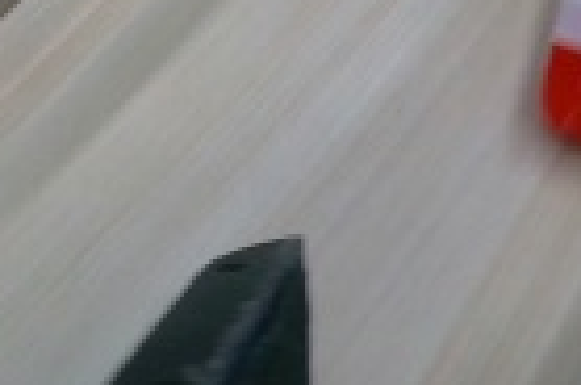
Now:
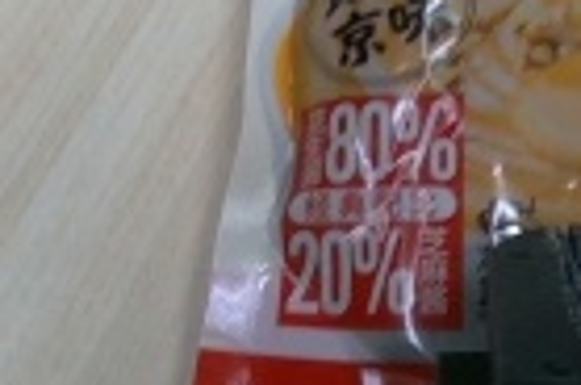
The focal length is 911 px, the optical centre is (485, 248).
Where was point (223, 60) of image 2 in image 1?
out of view
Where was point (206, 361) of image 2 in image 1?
[556, 50]
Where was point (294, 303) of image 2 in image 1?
out of view
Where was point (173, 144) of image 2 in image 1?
out of view
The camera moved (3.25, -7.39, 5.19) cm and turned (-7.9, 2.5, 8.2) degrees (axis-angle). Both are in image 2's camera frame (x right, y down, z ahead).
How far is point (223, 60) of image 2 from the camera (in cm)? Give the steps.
Match in image 1: out of view, so can't triangulate
Depth ≈ 13.2 cm
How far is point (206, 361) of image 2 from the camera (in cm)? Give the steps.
Match in image 1: (556, 50)
Lens distortion: small
Corrected for the turn = (556, 50) rotated by (7.9, -2.5, -8.2) degrees = (479, -91)
Parallax in y = -91 - 361 = -452 px
Pixels from centre = -91 - 248 = -339 px
Depth = (focal length × move down - pixels from centre × move ahead) / parallax = (911 × (-7.39) - (-339) × 5.19) / (-452) = (-6732.29 - (-1759.41)) / (-452) = -4972.88 / (-452) = 11.0 cm
